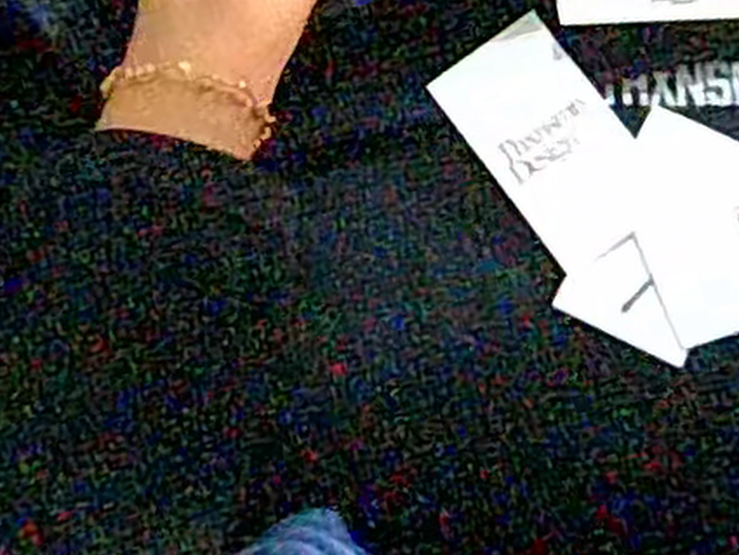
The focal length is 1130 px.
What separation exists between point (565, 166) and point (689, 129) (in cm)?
4.5

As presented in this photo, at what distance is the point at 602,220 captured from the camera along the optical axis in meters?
0.372

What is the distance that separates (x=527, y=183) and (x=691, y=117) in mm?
63

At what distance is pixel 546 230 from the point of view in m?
0.371

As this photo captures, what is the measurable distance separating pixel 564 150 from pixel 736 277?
7.0 centimetres

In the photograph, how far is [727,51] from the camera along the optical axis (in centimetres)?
38.4

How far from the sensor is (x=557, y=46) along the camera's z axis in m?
0.378

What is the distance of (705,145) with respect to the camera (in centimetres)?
37.9

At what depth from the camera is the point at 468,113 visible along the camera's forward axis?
37.5cm

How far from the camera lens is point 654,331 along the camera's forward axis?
0.363 m

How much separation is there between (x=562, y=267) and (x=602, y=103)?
0.190 feet

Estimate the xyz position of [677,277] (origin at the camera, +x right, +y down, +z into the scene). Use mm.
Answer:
(101, 0, 367)

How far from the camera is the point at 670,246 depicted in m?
0.370

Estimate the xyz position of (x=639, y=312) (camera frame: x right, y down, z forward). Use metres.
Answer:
(0.088, 0.011, 0.366)

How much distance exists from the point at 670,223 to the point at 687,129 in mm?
35

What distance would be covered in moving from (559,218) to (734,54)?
0.086 metres

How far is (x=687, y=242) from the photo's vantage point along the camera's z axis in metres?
0.370

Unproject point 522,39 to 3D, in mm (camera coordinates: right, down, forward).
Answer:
(52, -81, 379)
